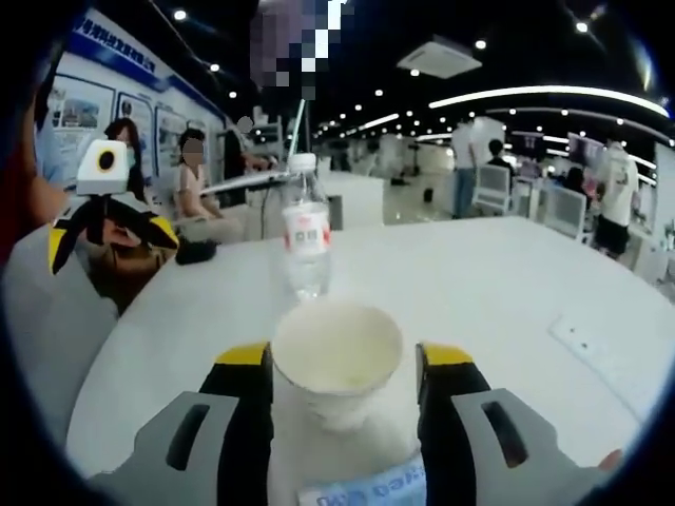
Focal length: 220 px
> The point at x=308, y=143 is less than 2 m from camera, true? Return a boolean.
True
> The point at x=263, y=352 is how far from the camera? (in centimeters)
9.3
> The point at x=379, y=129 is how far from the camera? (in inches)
172.8
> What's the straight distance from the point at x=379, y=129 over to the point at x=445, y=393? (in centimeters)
514.6
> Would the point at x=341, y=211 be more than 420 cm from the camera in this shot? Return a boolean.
False
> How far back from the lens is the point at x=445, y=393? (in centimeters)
6.2
